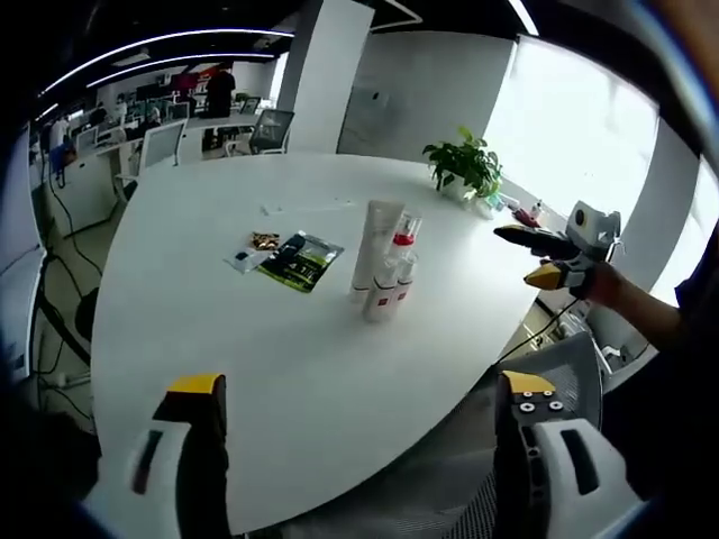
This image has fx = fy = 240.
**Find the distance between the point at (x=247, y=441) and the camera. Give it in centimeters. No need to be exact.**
About 20 cm.

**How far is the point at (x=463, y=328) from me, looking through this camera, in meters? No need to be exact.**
About 0.42 m.

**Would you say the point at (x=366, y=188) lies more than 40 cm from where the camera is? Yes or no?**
yes

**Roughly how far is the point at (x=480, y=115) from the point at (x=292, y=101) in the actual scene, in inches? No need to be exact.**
I get 85 in.

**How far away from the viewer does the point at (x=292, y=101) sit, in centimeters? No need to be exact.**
About 221 cm.

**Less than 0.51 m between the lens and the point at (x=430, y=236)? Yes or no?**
no

